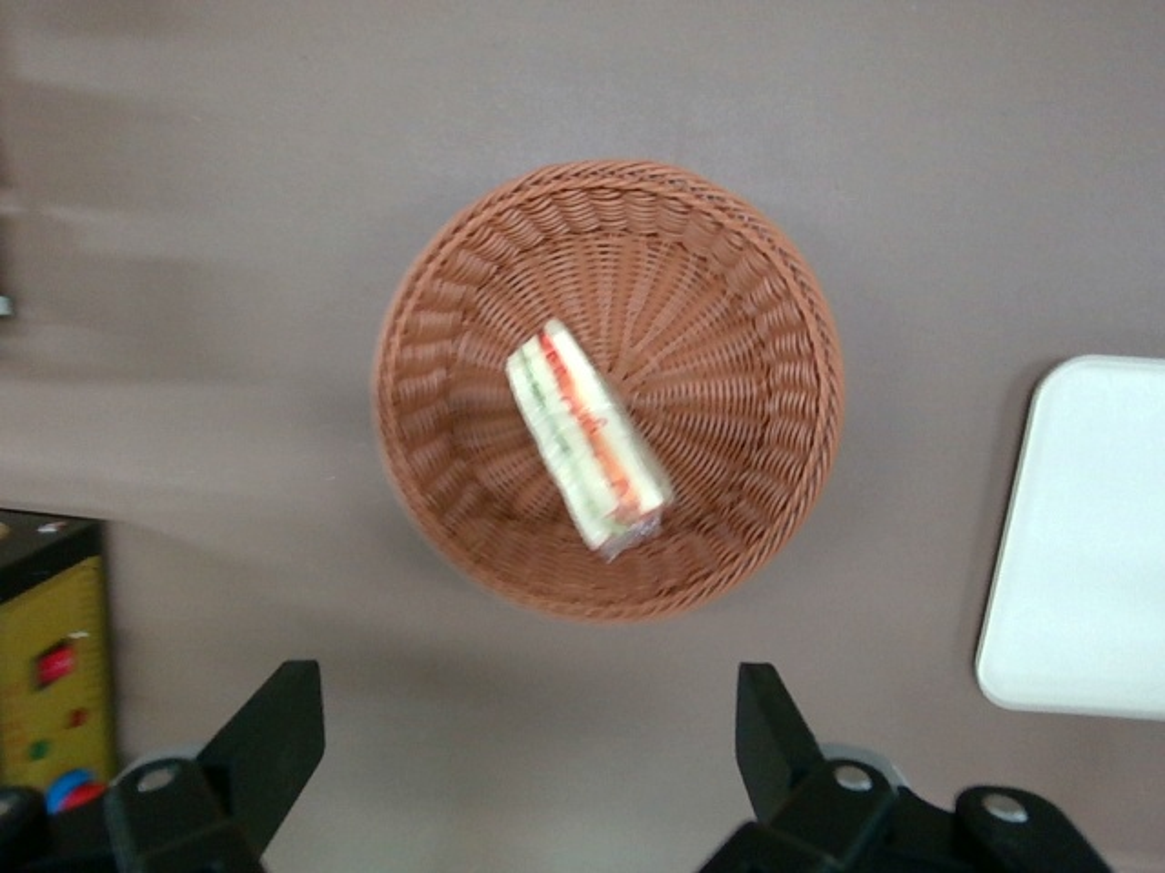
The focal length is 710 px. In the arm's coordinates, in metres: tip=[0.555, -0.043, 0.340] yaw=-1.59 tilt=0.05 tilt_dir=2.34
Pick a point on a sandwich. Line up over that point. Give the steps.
Sandwich: at (587, 439)
Spot straight below the gripper: (578, 453)
Offset right in the picture ≈ 0.004 m
Offset up in the picture ≈ 0.007 m
Picture right, in the arm's axes = (cos(yaw), sin(yaw)) = (cos(-1.59), sin(-1.59)) = (-0.019, -1.000)
Picture up, in the arm's axes = (-sin(yaw), cos(yaw)) = (1.000, -0.019)
Move = offset right * picture right + offset up * picture up = 0.004 * (-0.019, -1.000) + 0.007 * (1.000, -0.019) = (0.007, -0.004) m
New position = tip + move = (0.555, -0.043) + (0.007, -0.004) = (0.562, -0.047) m
Length of the move = sqrt(0.007^2 + (-0.004)^2) = 0.008 m
Lined up already (within 0.02 m)? 0.008 < 0.02, so yes
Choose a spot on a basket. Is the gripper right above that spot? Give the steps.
Basket: at (747, 364)
Spot straight below the gripper: (578, 453)
Offset right in the picture ≈ 0.110 m
Offset up in the picture ≈ 0.041 m
Picture right, in the arm's axes = (cos(yaw), sin(yaw)) = (cos(-1.59), sin(-1.59)) = (-0.019, -1.000)
Picture up, in the arm's axes = (-sin(yaw), cos(yaw)) = (1.000, -0.019)
Move = offset right * picture right + offset up * picture up = 0.110 * (-0.019, -1.000) + 0.041 * (1.000, -0.019) = (0.039, -0.111) m
New position = tip + move = (0.555, -0.043) + (0.039, -0.111) = (0.594, -0.154) m
Length of the move = sqrt(0.039^2 + (-0.111)^2) = 0.118 m
Lined up (within 0.02 m)? 0.118 >= 0.02, so no
